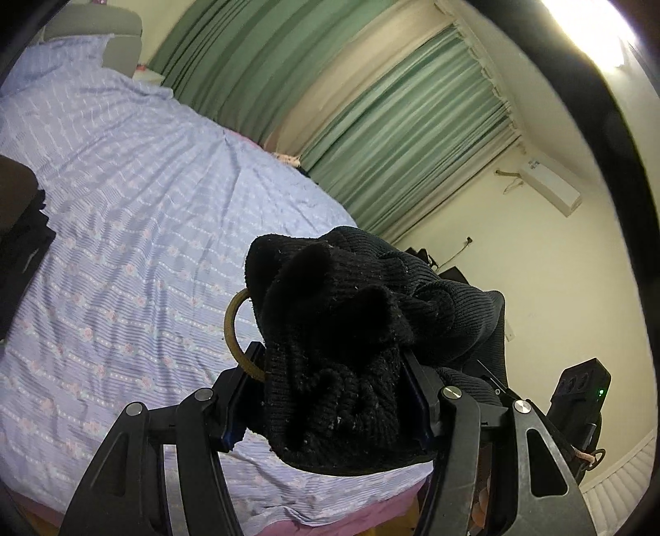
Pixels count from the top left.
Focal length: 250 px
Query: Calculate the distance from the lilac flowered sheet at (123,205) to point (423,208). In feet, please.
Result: 9.2 feet.
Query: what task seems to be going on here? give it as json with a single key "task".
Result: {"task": "picking up or moving a bundled black garment or cloth near a bed"}
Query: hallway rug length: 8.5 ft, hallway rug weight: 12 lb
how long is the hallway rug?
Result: the hallway rug is 8.5 ft long.
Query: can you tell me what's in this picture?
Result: a gripper is holding a bundle of black ribbed fabric in a bedroom, with a big bed on the left and curtains behind it.
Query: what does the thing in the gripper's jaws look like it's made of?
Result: it looks like a ribbed knit fabric.
